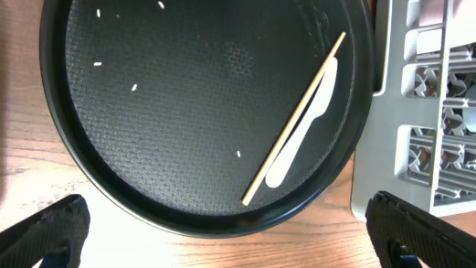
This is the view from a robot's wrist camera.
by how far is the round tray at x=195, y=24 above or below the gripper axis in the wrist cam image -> On the wrist cam picture, the round tray is away from where the fingers aim, vertically, by 1.4cm up.
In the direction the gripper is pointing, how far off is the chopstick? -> The gripper's remaining advance to be level with the chopstick is 22.8cm.
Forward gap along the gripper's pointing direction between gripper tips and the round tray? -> Moving straight along its axis, the tool tip reaches the level of the round tray after 22.8cm.
